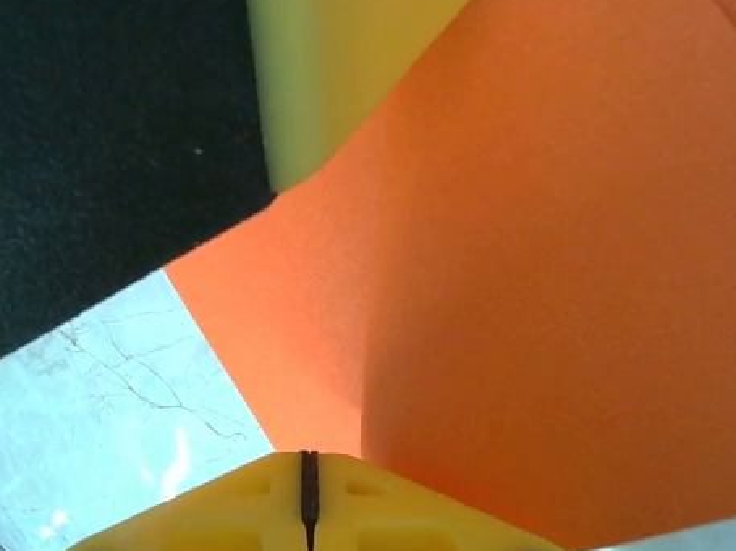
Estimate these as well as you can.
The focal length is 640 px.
(1) How much further away from here is pixel (390, 374) than pixel (607, 42) (centimetres)? Answer in JSON.
Solution: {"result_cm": 3.4}
(2) Is distance camera to pixel (515, 388) smaller than 5 centimeters? Answer in JSON.
Solution: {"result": false}
(3) distance from camera to pixel (419, 330) (centimetres)? Answer in JSON.
Solution: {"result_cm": 9.7}
(4) Let me know the depth of pixel (621, 180). (in centimetres) Answer in JSON.
Solution: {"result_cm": 7.4}
(5) Nearer to camera: pixel (694, 75), or pixel (211, 290)? Answer in JSON.
Solution: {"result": "pixel (694, 75)"}
(6) Judging from the image, how far is pixel (419, 330) from pixel (390, 374) (centimetres)? Answer in JSON.
Solution: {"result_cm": 1.1}
